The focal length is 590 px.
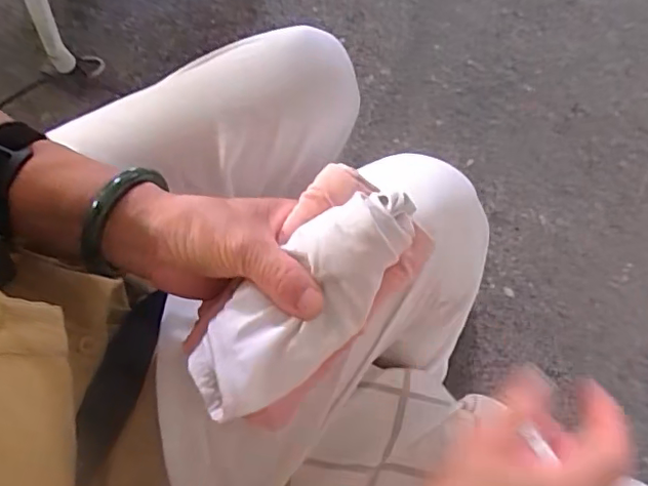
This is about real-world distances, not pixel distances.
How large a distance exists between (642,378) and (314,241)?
28.15 inches

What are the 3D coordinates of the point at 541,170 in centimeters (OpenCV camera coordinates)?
(33.4, -11.1, 90.1)

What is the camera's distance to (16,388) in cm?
24.5

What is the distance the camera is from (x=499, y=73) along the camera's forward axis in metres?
0.938

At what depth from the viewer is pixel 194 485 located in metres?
0.362

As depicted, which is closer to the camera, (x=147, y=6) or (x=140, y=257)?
(x=140, y=257)

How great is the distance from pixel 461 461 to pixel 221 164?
252 millimetres

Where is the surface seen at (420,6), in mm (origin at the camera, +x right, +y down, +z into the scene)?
(163, -398, 990)

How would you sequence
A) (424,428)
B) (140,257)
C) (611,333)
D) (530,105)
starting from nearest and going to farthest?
(140,257) < (424,428) < (611,333) < (530,105)

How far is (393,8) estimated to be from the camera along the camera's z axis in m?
1.000

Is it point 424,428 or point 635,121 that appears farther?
point 635,121

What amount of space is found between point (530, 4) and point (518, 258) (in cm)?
43.9

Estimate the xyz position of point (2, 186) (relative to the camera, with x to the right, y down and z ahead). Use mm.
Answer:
(-183, -32, 335)

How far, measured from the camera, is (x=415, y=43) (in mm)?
970

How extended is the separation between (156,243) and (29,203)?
78 mm

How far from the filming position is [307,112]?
1.437 ft

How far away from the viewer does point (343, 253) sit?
1.004ft

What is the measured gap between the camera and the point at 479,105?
0.940 m

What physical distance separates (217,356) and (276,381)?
0.032 m

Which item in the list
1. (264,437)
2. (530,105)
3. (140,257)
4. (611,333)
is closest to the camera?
(140,257)

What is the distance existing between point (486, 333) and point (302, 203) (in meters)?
0.586

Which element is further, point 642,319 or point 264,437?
point 642,319

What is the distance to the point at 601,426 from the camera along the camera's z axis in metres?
0.319
